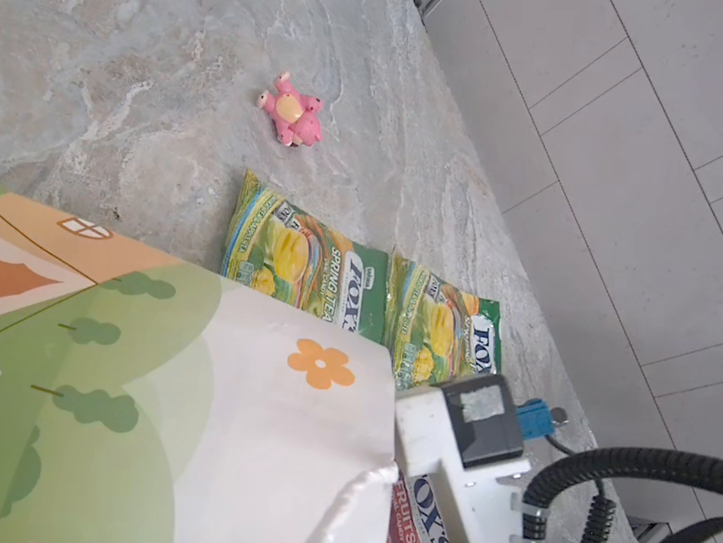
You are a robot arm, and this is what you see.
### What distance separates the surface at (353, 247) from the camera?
around 524 millimeters

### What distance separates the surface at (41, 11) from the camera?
around 404 millimeters

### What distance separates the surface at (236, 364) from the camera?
around 180 millimeters

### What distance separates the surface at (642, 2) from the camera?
around 699 millimeters

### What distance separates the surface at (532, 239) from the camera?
around 797 millimeters

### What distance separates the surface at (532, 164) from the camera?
around 789 millimeters

